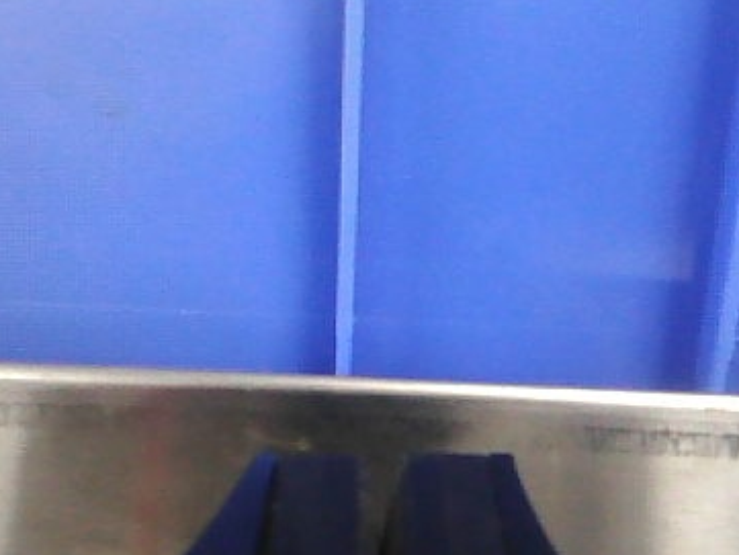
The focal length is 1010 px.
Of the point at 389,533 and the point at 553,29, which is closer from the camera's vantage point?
the point at 389,533

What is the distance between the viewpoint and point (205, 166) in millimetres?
162

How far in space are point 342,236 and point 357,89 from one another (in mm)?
27

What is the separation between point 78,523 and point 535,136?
93mm

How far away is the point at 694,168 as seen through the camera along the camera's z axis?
0.178m

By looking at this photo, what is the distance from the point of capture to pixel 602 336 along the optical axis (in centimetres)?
17.5

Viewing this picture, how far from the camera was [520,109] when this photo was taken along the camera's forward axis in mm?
161

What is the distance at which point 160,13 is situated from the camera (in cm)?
14.8

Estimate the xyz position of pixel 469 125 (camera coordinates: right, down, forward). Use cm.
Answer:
(1.6, -2.4, 16.2)

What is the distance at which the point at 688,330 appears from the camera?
0.180 metres

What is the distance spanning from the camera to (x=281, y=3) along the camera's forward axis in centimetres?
15.1

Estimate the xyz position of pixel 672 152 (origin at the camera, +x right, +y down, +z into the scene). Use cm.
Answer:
(5.0, -2.1, 16.5)

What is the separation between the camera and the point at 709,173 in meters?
0.178

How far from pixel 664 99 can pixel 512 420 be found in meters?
0.057

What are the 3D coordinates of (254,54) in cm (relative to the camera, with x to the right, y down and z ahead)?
(-1.8, -3.4, 15.4)

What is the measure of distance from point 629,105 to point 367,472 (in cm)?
7.4

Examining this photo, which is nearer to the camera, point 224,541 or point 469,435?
point 224,541

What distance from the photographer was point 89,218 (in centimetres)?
16.5

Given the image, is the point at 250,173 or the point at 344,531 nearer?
the point at 344,531

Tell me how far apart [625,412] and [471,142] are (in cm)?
4.9
